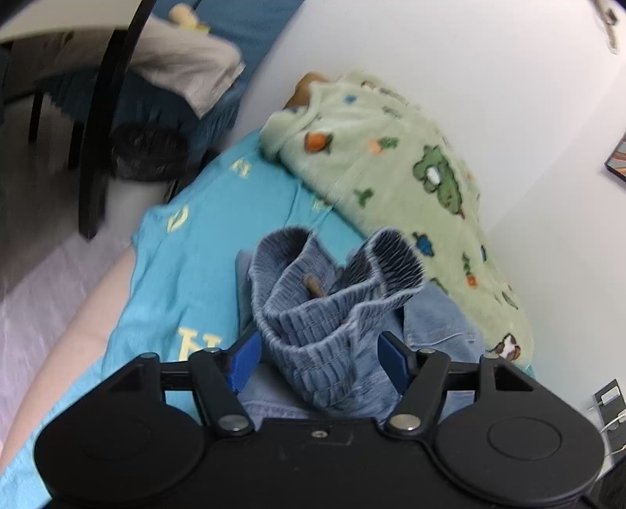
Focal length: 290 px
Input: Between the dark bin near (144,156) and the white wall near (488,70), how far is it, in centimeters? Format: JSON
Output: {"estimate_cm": 120.0}
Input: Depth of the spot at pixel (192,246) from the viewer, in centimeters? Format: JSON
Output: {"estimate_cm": 30.5}
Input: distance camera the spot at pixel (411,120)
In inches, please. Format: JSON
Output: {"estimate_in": 25.8}
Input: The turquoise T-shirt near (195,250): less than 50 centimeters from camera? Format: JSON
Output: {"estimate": true}
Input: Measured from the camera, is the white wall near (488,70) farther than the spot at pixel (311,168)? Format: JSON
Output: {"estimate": true}
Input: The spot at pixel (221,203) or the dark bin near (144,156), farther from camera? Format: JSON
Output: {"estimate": "dark bin near (144,156)"}
